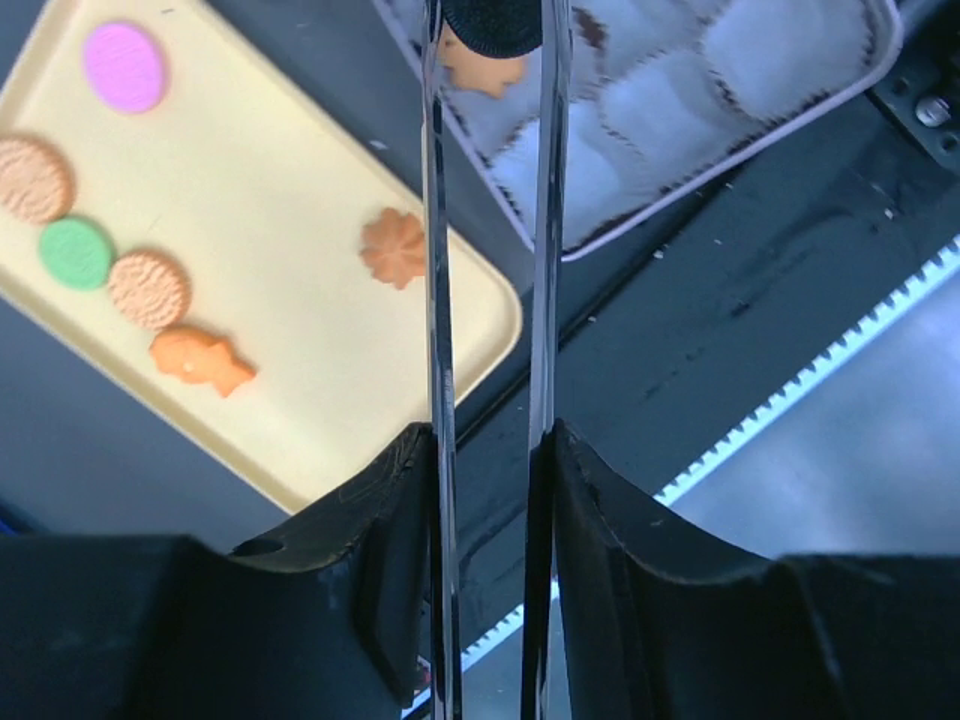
Operator: Does the orange fish-shaped cookie at column 195, row 356 measure less than 1.5 cm from side to side?
[A] No
[B] Yes
Robot: A
Operator: Measure the width of the orange flower cookie at column 395, row 254 from the image.
[A] 3.7 cm
[B] 5.9 cm
Robot: A
Operator: Hey, how wide's the green cookie at column 75, row 246?
[A] 4.4 cm
[B] 1.7 cm
[C] 1.1 cm
[D] 2.8 cm
Robot: A
Operator: distance from the green cookie at column 75, row 246 to the orange flower cookie at column 395, row 254?
[A] 19.7 cm
[B] 5.5 cm
[C] 2.9 cm
[D] 10.5 cm
Robot: A
